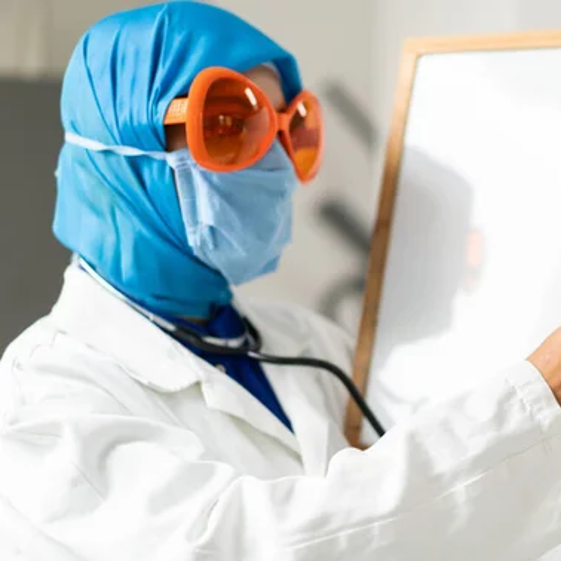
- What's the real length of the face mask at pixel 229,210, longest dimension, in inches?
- Around 8 inches, longest side.
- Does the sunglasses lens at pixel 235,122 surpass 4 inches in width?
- no
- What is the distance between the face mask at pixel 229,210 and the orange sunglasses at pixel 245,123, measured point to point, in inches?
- It comes to 3 inches.
